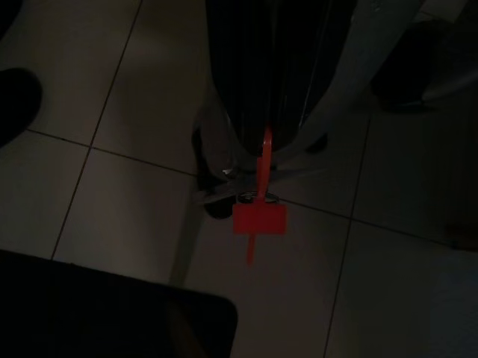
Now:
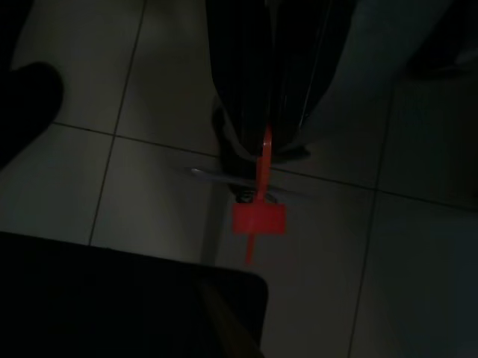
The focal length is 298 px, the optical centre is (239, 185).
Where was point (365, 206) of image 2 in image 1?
[340, 235]
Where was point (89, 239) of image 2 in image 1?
[53, 253]
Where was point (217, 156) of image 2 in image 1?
[195, 175]
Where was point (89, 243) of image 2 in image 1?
[52, 257]
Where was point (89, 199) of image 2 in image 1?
[58, 211]
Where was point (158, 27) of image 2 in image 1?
[146, 46]
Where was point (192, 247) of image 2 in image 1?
[161, 268]
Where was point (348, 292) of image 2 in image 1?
[320, 323]
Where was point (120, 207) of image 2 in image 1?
[89, 221]
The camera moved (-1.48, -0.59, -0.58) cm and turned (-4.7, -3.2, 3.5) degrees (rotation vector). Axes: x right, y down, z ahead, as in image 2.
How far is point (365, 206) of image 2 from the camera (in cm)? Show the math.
Same point in image 1: (340, 235)
Lens distortion: small
With the camera's turn undone = (340, 235) rotated by (4.7, 3.2, -3.5) degrees = (360, 204)
Shift in x = 360 - 365 = -5 px, too small to triangulate
Estimated depth ≈ 70.4 cm
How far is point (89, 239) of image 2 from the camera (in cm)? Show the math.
Same point in image 1: (53, 253)
Lens distortion: small
With the camera's turn undone = (53, 253) rotated by (4.7, 3.2, -3.5) degrees = (82, 236)
Shift in x = 82 - 89 = -7 px, too small to triangulate
Estimated depth ≈ 64.4 cm
